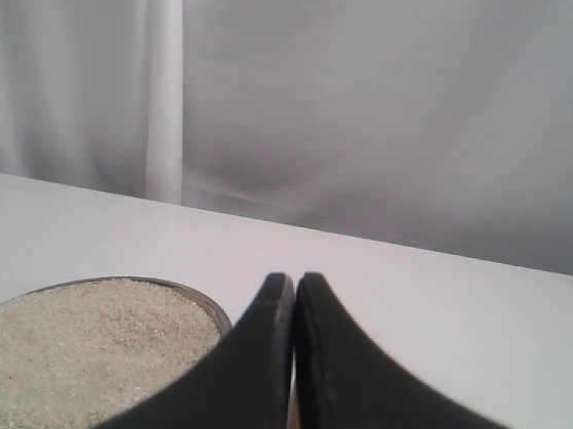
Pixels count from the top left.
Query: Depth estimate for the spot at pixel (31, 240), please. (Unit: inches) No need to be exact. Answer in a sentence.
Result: The camera sees the spot at pixel (31, 240) at a depth of 27in.
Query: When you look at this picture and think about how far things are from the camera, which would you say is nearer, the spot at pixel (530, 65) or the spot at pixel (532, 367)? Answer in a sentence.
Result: Of the spot at pixel (530, 65) and the spot at pixel (532, 367), the shallower in depth is the spot at pixel (532, 367).
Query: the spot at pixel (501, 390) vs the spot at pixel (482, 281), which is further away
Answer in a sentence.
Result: Of the spot at pixel (501, 390) and the spot at pixel (482, 281), the one with the larger depth is the spot at pixel (482, 281).
